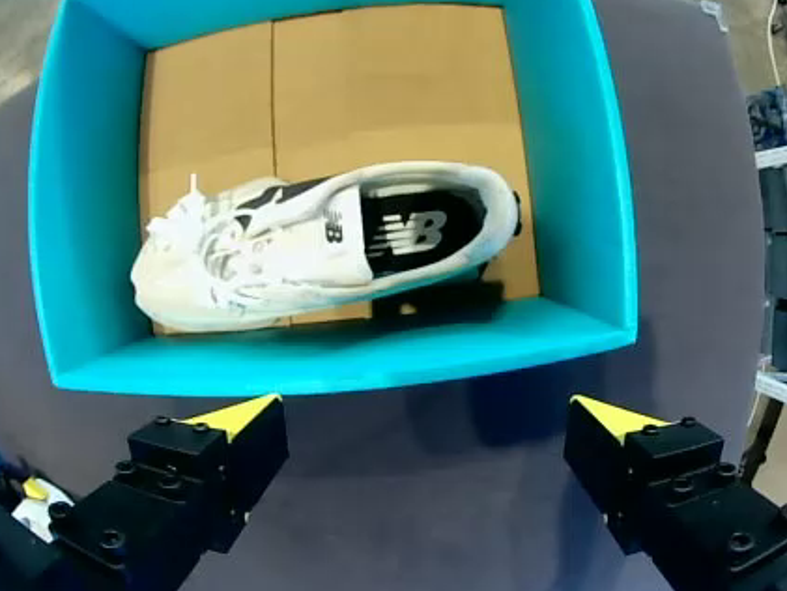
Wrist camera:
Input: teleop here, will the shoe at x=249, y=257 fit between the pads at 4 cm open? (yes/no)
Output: No
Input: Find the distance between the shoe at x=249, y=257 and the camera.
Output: The camera is separated from the shoe at x=249, y=257 by 22 cm.
